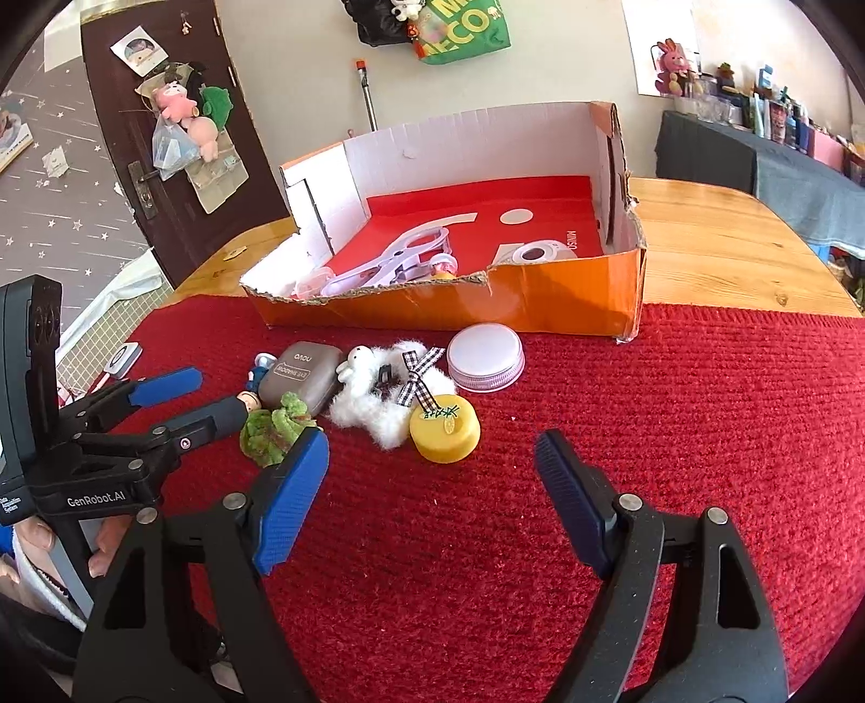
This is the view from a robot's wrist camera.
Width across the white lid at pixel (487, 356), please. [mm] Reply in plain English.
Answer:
The width across the white lid at pixel (487, 356) works out to 38 mm.
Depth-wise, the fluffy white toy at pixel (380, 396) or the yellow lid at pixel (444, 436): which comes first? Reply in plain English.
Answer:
The nearer to the camera, of the fluffy white toy at pixel (380, 396) and the yellow lid at pixel (444, 436), is the yellow lid.
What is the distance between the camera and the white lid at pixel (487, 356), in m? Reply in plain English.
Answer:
Measured from the camera, the white lid at pixel (487, 356) is 0.162 m away.
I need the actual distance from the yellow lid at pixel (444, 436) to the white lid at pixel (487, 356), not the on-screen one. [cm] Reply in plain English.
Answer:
The yellow lid at pixel (444, 436) and the white lid at pixel (487, 356) are 4.8 cm apart.
